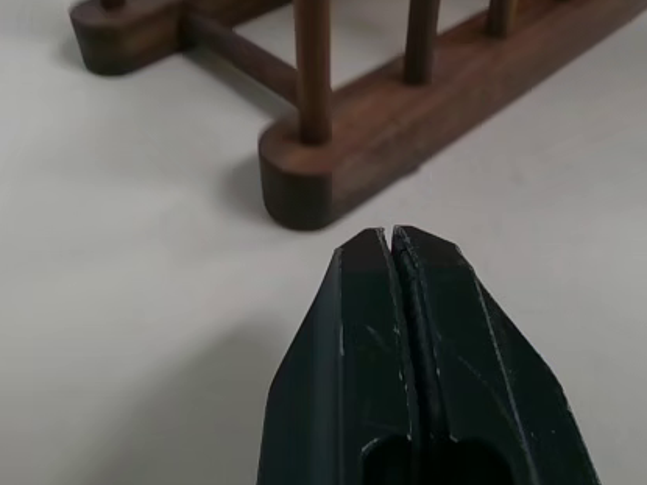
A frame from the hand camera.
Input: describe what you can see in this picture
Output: a dark gripper with its two fingers nearly closed comes up from the bottom of the view. beyond it is part of a brown wooden frame with upright pegs and rounded ends, standing on a plain pale surface.
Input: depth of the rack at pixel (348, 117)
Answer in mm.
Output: The depth is 153 millimeters.
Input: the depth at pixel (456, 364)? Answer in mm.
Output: Pixel (456, 364) sits about 65 millimeters away.
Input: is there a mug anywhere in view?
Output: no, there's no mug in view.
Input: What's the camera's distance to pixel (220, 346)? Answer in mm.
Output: About 130 millimeters.
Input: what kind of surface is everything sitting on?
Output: a plain, whitish flat surface
